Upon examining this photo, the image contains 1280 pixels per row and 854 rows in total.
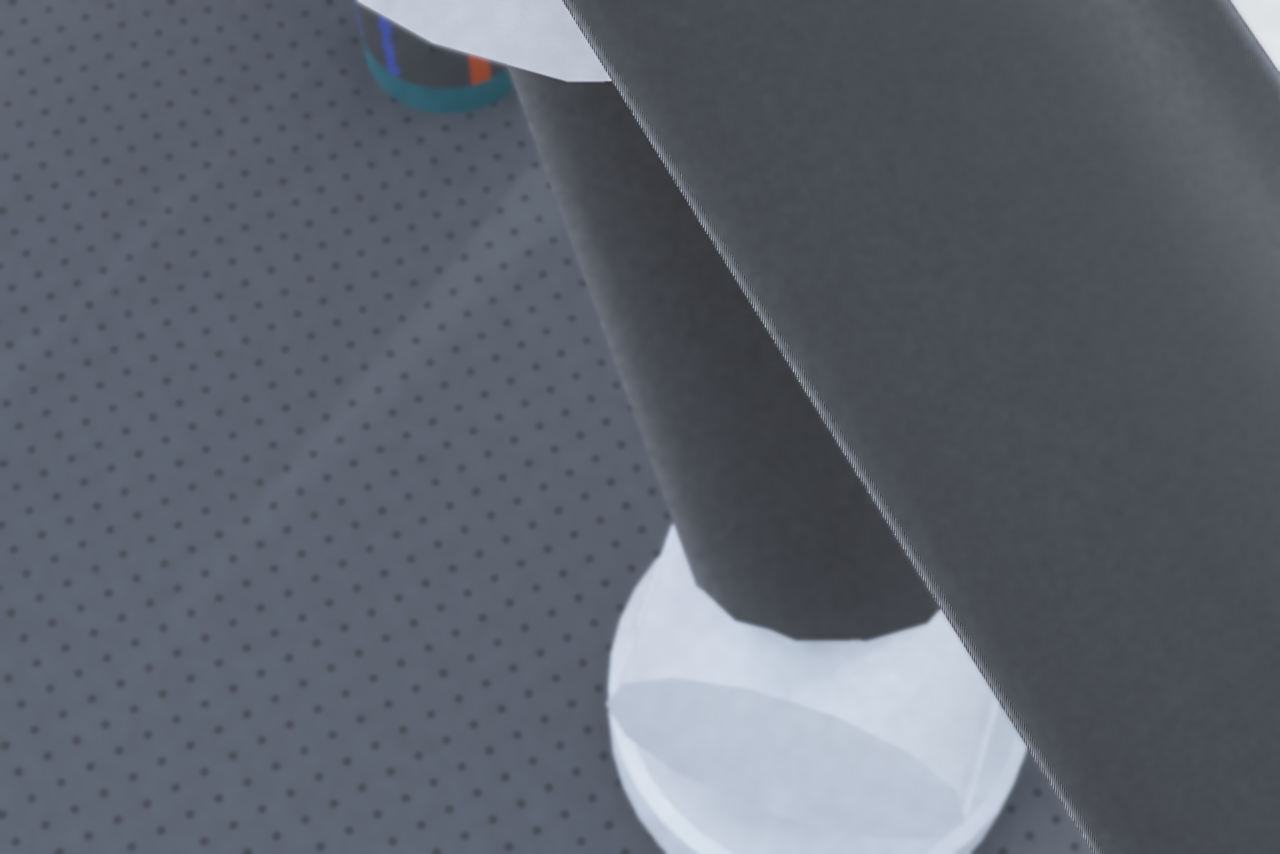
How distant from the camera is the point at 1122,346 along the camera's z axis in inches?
10.00

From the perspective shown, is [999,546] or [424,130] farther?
[424,130]

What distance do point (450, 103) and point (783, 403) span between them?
1.186 ft

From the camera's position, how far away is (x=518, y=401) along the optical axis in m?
0.729

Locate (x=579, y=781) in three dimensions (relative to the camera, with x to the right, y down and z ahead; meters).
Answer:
(-0.018, 0.104, 0.676)

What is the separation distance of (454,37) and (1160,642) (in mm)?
136

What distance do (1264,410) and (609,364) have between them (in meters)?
0.490

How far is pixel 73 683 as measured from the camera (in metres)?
0.689

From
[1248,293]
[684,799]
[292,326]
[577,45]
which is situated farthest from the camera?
[292,326]

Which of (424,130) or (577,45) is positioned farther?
(424,130)

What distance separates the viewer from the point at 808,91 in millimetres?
266

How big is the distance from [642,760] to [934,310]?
39.6 cm

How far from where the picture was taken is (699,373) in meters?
0.429

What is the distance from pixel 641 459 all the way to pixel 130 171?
0.199 meters

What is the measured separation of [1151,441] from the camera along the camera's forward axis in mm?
253

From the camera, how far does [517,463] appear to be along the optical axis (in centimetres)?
72.0

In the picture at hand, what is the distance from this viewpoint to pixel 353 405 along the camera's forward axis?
72.8cm

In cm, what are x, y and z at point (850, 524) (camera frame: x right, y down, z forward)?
(4.4, 2.0, 48.2)

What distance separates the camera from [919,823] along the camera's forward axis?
57.3 centimetres

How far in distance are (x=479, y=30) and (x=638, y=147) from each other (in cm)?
4.9

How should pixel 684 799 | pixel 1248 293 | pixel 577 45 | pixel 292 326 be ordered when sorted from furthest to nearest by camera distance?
pixel 292 326 > pixel 684 799 > pixel 577 45 > pixel 1248 293

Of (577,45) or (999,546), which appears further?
(577,45)

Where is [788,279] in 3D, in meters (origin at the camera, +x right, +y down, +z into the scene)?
(0.018, -0.018, 0.277)
